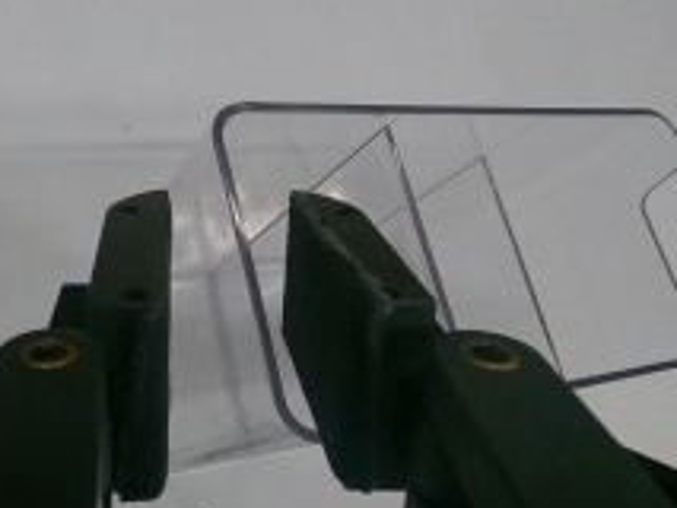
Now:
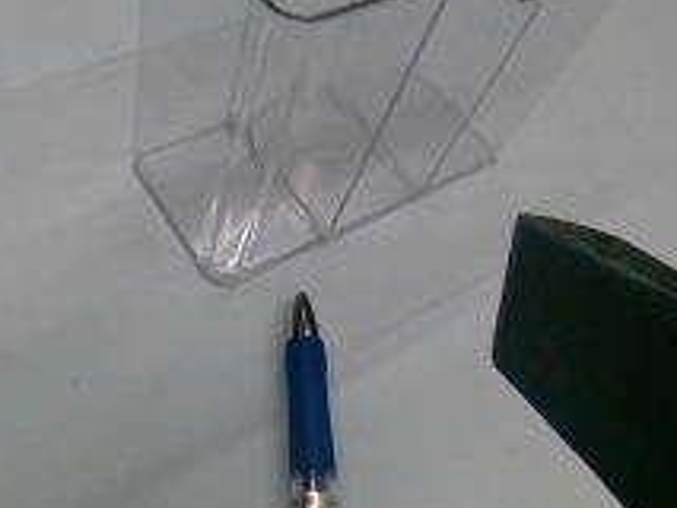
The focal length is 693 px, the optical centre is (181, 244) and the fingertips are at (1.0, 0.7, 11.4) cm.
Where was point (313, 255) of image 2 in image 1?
[234, 464]
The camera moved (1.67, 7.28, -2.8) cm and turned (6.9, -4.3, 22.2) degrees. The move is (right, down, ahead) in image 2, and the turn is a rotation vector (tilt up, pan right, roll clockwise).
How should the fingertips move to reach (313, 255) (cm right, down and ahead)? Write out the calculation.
Same point in image 1: (234, 464)
Lens distortion: small
Corrected for the turn = (234, 464) rotated by (-6.9, 4.3, -22.2) degrees = (390, 512)
Disparity in y = 512 - 255 = 257 px
Pixels from centre = 512 - 244 = 268 px
Depth = (focal length × move down - pixels from centre × move ahead) / disparity = (693 × 7.28 - 268 × (-2.8)) / 257 = (5045.04 - (-750.4)) / 257 = 5795.44 / 257 = 22.6 cm
Right of the camera = (x - centre x) × depth / focal length = (313 - 181) × 22.6 / 693 = 4.3 cm
Down from the camera = (y - centre y) × depth / focal length = (255 - 244) × 22.6 / 693 = 0.4 cm
From the fingertips = (right, down, depth) - fingertips = (4.3, 0.4, 22.6) - (1.0, 0.7, 11.4) = (3.3, -0.3, 11.2) cm
Is that point where the fingertips would close? no
